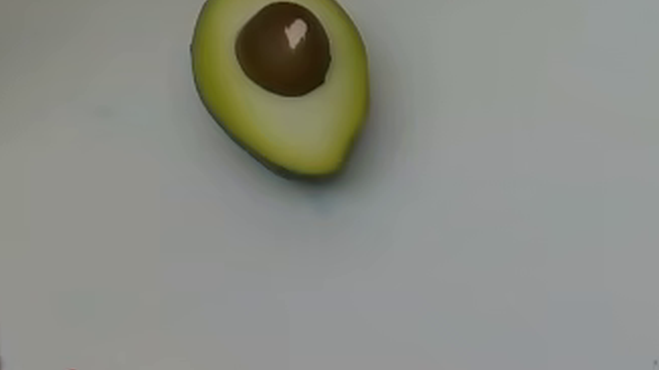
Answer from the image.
Q1. Give the along-axis distance from the fingertip plane to the halved avocado. Answer in m. Tell me briefly.
A1. About 0.299 metres along the axis.

Q2. In order to align with the halved avocado, should the arm translate left or right? Answer in a sentence.
A2. I'd say left.

